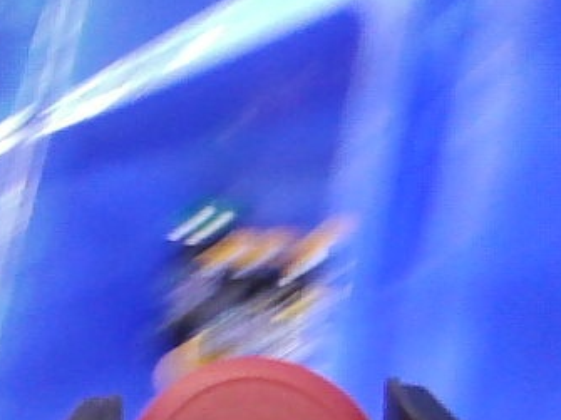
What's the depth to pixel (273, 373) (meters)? 0.116 meters.
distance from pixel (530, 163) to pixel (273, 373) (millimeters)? 123 millimeters.
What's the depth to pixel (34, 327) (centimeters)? 60.3 centimeters.
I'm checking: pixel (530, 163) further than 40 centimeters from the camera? No.
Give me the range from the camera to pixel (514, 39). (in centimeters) 21.6 centimeters.
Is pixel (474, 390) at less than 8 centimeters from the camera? No.
